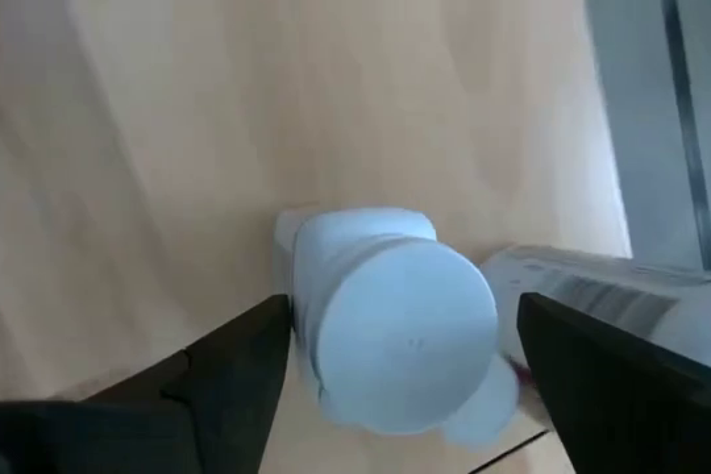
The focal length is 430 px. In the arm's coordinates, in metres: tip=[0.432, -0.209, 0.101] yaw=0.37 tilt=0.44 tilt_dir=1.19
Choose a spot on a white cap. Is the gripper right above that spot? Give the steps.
White cap: at (394, 335)
Going straight down, the gripper lands at: (412, 310)
Error right in the image ≈ -0.013 m
Error up in the image ≈ 0.001 m
Image right, in the arm's axes = (cos(yaw), sin(yaw)) = (cos(0.37), sin(0.37)) = (0.932, 0.362)
Image up, in the arm's axes = (-sin(yaw), cos(yaw)) = (-0.362, 0.932)
Move = error right · image right + error up · image up = -0.013 · (0.932, 0.362) + 0.001 · (-0.362, 0.932) = (-0.012, -0.004) m
Target = tip + move = (0.432, -0.209) + (-0.012, -0.004) = (0.420, -0.213) m
Length of the move = √((-0.012)² + (-0.004)²) = 0.013 m
Lined up (within 0.02 m)? 0.013 < 0.02, so yes
